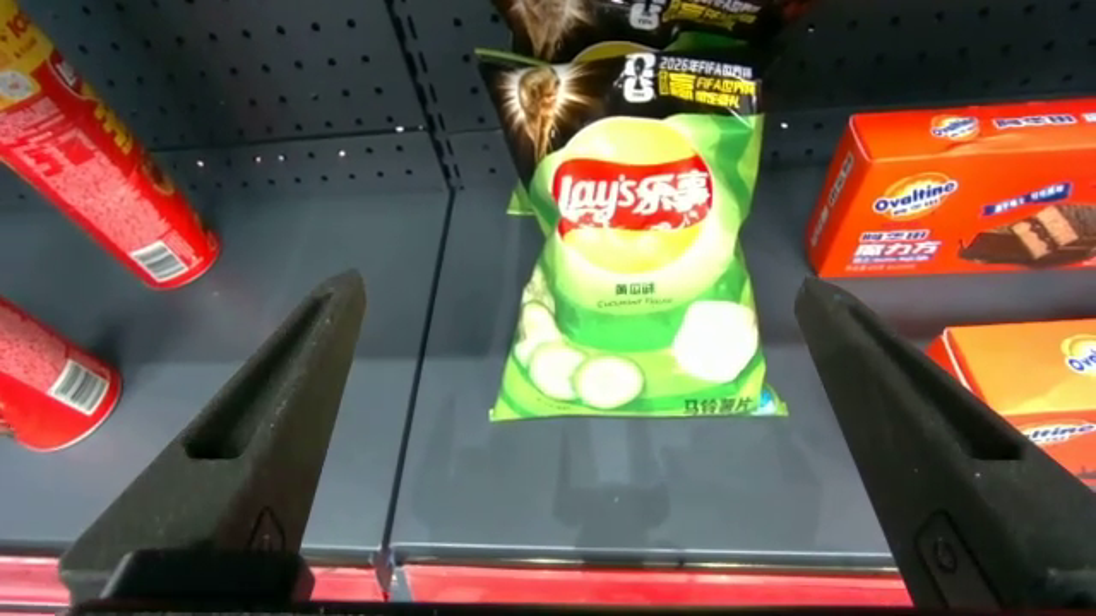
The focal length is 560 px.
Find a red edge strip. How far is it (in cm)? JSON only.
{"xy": [31, 589], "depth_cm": 34.2}
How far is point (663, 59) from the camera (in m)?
0.267
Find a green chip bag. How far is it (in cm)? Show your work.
Location: (629, 127)
Opposite edges: (626, 57), (638, 416)
Apparent size = √((638 - 626)² + (416 - 57)²) = 359 px
Real size ≈ 18.7 cm
Depth = focal length × real size / apparent size = 560 × 18.7 / 359 = 29.2 cm
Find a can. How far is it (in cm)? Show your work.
Location: (71, 148)
Opposite edges: (41, 190), (120, 120)
Apparent size = √((120 - 41)² + (190 - 120)²) = 106 px
Real size ≈ 6.6 cm
Depth = focal length × real size / apparent size = 560 × 6.6 / 106 = 34.9 cm
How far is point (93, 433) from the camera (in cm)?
37.5
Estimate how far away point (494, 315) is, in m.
0.393
